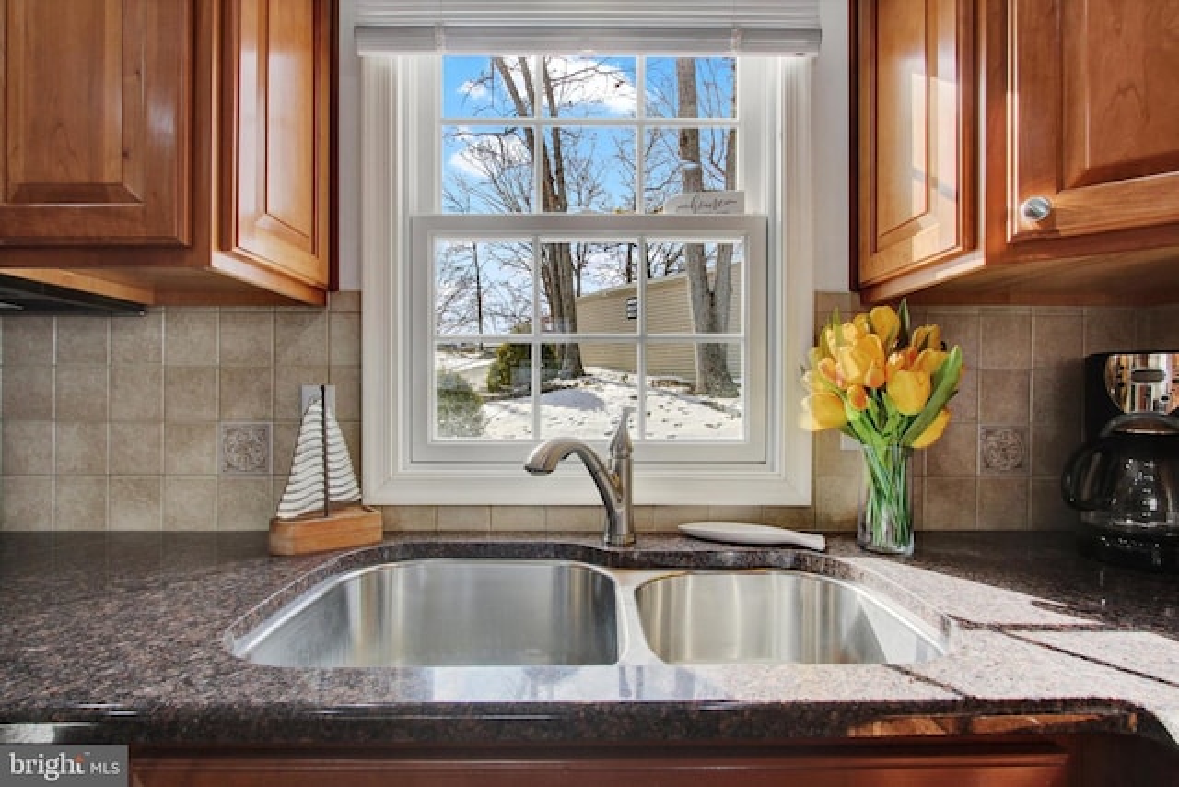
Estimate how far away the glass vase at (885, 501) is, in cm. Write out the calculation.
Opposite edges: (886, 446), (885, 555)
Real size ≈ 21.1 cm
Size in pixels = √((886 − 885)² + (555 − 446)²) = 109 px
Focal length ≈ 630 px
Depth = focal length × real size ÷ size in pixels = 630 × 21.1 ÷ 109 = 122.0 cm
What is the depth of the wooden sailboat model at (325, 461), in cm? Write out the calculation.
Opposite edges: (325, 385), (325, 552)
Real size ≈ 32.9 cm
Size in pixels = 552 − 385 = 167 px
Depth = focal length × real size ÷ size in pixels = 630 × 32.9 ÷ 167 = 124.1 cm
